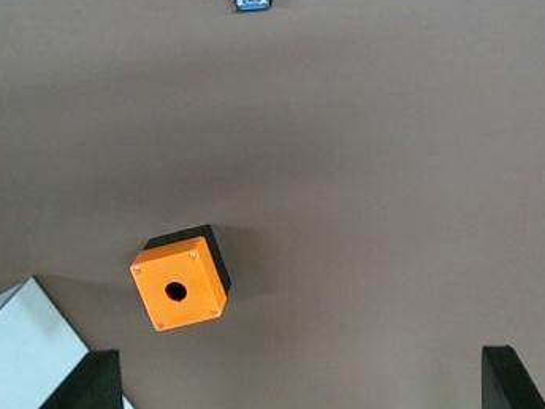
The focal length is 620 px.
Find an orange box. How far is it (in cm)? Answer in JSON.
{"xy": [178, 271], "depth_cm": 61.1}
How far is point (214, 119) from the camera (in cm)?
63.1
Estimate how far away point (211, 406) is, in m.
0.731
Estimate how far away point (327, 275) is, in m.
0.679
